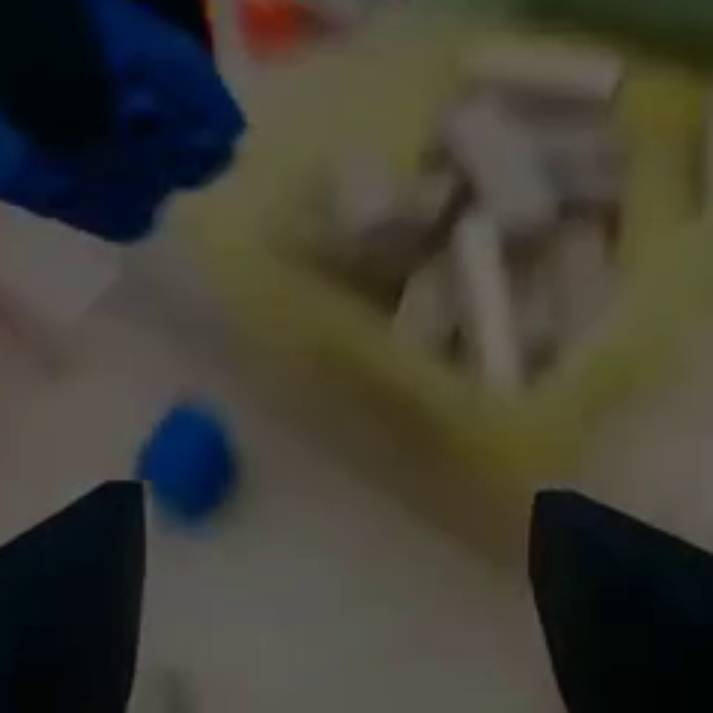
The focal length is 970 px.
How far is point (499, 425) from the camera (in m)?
0.316
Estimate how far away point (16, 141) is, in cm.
13.7
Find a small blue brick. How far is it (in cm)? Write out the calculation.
Location: (183, 466)
Endpoints: (157, 427), (227, 497)
Size in pixels = √((227 − 157)² + (497 − 427)²) = 99 px
Actual size ≈ 3.9 cm
Depth = focal length × actual size ÷ size in pixels = 970 × 3.9 ÷ 99 = 38.2 cm
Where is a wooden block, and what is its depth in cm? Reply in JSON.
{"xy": [496, 153], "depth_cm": 39.8}
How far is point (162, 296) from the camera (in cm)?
45.1
